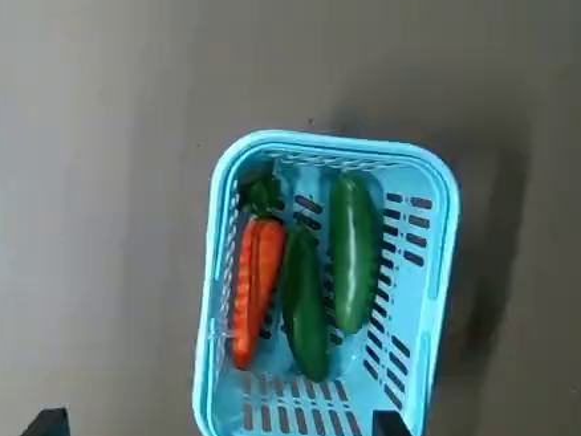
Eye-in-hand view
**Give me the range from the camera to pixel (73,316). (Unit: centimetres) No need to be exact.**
55 centimetres

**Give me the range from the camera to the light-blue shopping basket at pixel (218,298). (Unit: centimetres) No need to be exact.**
42 centimetres

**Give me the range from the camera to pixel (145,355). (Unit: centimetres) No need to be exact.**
56 centimetres

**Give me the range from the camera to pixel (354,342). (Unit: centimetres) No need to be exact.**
58 centimetres

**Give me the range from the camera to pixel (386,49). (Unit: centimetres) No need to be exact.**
56 centimetres

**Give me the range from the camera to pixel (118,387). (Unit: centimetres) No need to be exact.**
56 centimetres

